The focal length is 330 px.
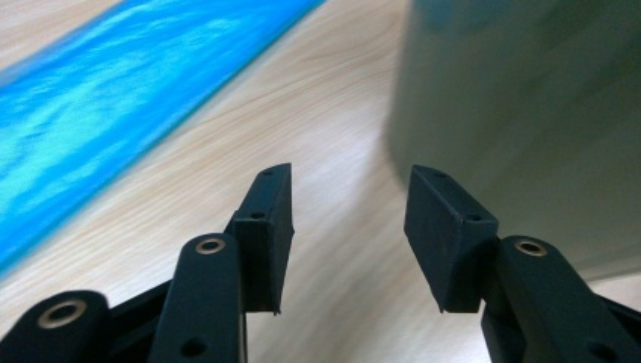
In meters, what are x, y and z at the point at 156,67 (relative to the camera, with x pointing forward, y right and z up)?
(0.219, -0.110, 0.077)

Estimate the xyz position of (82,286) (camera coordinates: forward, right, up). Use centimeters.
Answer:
(14.7, -10.8, -4.7)

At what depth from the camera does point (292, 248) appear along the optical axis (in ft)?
0.522

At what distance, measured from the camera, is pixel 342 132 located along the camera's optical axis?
197 millimetres

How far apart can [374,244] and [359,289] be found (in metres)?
0.023

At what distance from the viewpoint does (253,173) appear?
7.09 inches

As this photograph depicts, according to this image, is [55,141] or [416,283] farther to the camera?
[55,141]

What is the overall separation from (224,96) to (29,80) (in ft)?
0.414

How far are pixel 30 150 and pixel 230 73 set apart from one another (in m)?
0.122

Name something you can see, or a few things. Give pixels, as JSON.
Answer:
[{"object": "bin wall", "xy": [522, 114]}]

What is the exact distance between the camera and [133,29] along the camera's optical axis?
23.8 centimetres

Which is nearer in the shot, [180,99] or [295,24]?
[180,99]

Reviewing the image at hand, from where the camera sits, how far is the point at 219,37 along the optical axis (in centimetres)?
23.8

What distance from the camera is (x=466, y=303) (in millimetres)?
78

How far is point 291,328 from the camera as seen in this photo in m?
0.141

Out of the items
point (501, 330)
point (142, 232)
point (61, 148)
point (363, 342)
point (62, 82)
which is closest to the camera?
point (501, 330)

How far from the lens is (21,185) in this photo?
0.564 feet

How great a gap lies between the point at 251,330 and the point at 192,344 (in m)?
0.101
